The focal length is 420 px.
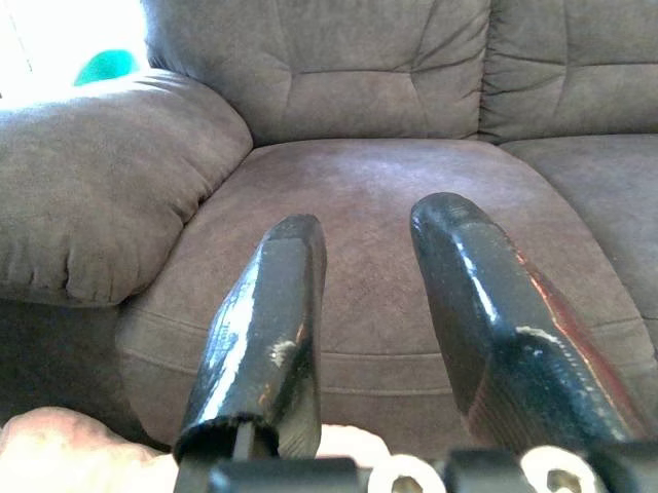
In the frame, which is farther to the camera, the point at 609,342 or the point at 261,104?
the point at 261,104

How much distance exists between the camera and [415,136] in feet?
2.56

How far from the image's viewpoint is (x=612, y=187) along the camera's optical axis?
1.772 ft

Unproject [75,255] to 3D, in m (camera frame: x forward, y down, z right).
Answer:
(0.332, 0.016, -0.204)

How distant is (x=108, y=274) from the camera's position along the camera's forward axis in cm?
35.1

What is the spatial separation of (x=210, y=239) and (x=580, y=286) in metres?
0.39

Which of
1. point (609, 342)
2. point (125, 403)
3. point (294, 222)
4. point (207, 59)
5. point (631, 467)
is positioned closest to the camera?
point (631, 467)

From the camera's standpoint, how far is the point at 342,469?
5.1 cm

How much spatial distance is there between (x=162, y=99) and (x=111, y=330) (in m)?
0.36

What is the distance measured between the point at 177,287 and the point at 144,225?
0.220ft

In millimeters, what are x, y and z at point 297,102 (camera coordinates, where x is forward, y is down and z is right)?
(758, -247, -55)

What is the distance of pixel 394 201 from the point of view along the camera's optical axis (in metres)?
0.48

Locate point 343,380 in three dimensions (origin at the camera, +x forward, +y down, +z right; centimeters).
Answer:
(38.5, 13.5, 1.5)

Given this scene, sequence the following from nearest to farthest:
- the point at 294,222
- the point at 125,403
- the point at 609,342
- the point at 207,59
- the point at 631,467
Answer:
the point at 631,467, the point at 294,222, the point at 609,342, the point at 125,403, the point at 207,59

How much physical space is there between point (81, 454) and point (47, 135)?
0.32m

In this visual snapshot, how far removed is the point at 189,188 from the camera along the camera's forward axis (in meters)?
0.49

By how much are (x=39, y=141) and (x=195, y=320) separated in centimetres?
21.8

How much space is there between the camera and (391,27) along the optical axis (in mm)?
745

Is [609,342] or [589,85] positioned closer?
[609,342]

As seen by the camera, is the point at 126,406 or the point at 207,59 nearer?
the point at 126,406

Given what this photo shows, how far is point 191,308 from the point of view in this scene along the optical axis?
0.39 m

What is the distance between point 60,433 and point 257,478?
0.49 metres

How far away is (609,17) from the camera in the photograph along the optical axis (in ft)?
2.43
